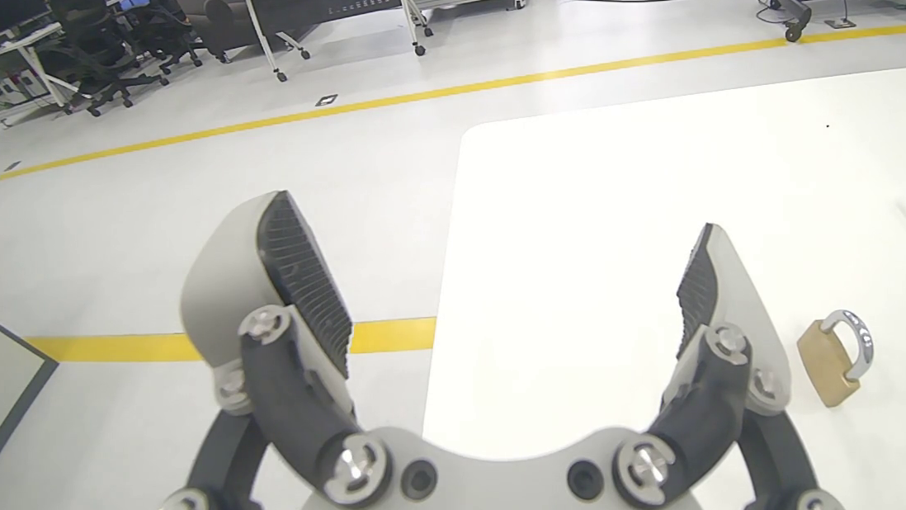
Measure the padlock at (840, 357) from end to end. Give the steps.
Physical span: about 4.3 cm
Edge pixels: (821, 320), (857, 389)
Span in pixels = sqrt((857 - 821)^2 + (389 - 320)^2) = 78 px
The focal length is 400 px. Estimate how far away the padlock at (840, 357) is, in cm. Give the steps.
Distance = focal length * physical span / span in pixels = 400 * 4.3 / 78 = 22.1 cm
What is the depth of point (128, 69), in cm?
357.0
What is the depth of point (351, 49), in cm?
298.9
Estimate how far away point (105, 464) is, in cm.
103.5
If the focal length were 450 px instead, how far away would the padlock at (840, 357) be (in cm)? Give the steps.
Distance = focal length * physical span / span in pixels = 450 * 4.3 / 78 = 24.8 cm
